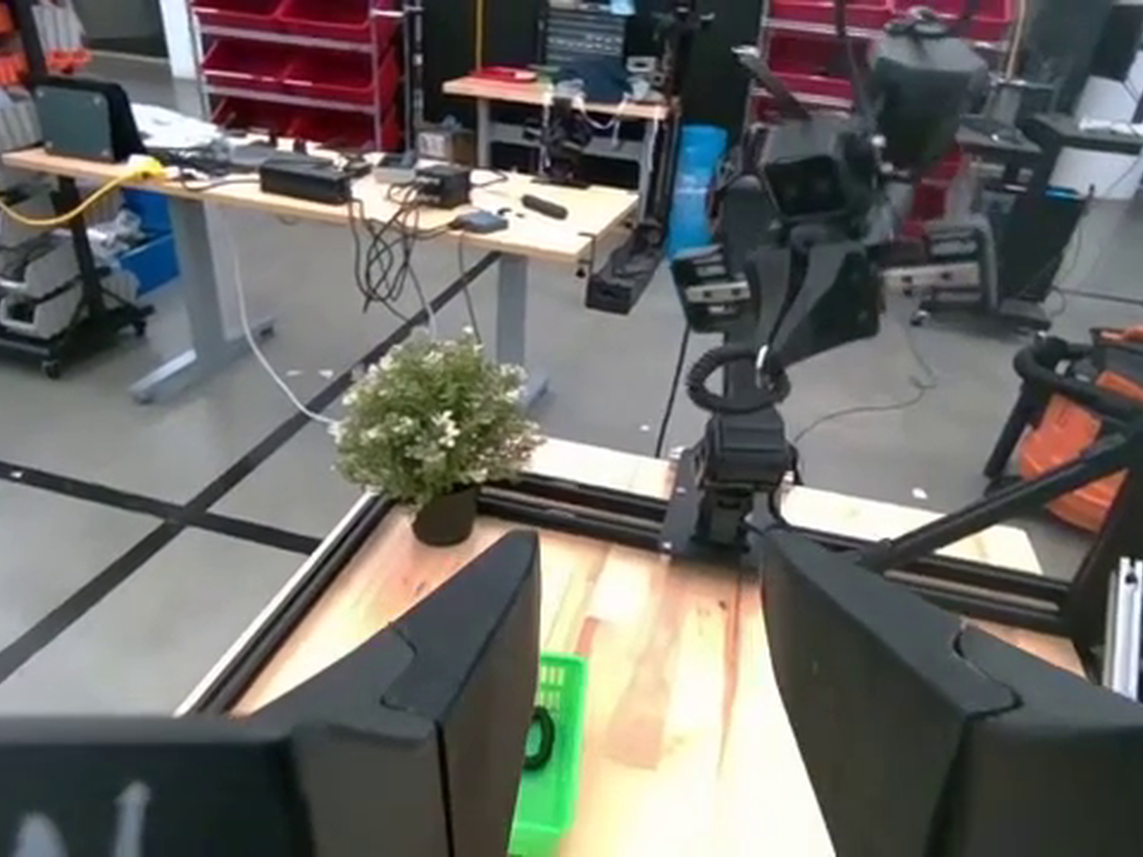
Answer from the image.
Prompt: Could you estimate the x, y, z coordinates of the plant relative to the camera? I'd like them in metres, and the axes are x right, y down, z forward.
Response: -0.132, 0.001, 0.702

